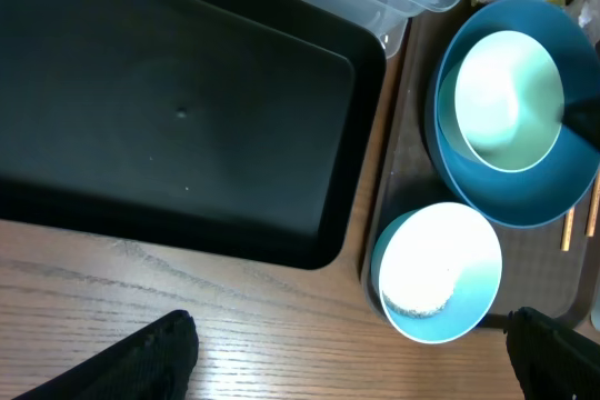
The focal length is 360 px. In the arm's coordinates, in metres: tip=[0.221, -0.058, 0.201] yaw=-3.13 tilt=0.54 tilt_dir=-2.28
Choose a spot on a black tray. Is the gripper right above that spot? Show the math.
Black tray: pixel (185, 107)
Going straight down, the gripper lands at: (253, 227)
Offset right in the picture ≈ -0.049 m
Offset up in the picture ≈ 0.092 m
Picture right, in the arm's axes = (cos(yaw), sin(yaw)) = (cos(-3.13), sin(-3.13)) = (-1.000, -0.012)
Picture up, in the arm's axes = (-sin(yaw), cos(yaw)) = (0.012, -1.000)
Move = offset right · picture right + offset up · picture up = -0.049 · (-1.000, -0.012) + 0.092 · (0.012, -1.000) = (0.050, -0.091) m
New position = tip + move = (0.221, -0.058) + (0.050, -0.091) = (0.271, -0.149) m
Length of the move = √(0.050² + (-0.091)²) = 0.104 m
Lined up (within 0.02 m)? 0.104 ≥ 0.02, so no
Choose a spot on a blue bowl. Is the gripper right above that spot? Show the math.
Blue bowl: pixel (522, 199)
Going straight down, the gripper lands at: (253, 227)
Offset right in the picture ≈ 0.255 m
Offset up in the picture ≈ 0.020 m
Picture right, in the arm's axes = (cos(yaw), sin(yaw)) = (cos(-3.13), sin(-3.13)) = (-1.000, -0.012)
Picture up, in the arm's axes = (-sin(yaw), cos(yaw)) = (0.012, -1.000)
Move = offset right · picture right + offset up · picture up = 0.255 · (-1.000, -0.012) + 0.020 · (0.012, -1.000) = (-0.255, -0.023) m
New position = tip + move = (0.221, -0.058) + (-0.255, -0.023) = (-0.034, -0.081) m
Length of the move = √((-0.255)² + (-0.023)²) = 0.256 m
Lined up (within 0.02 m)? 0.256 ≥ 0.02, so no
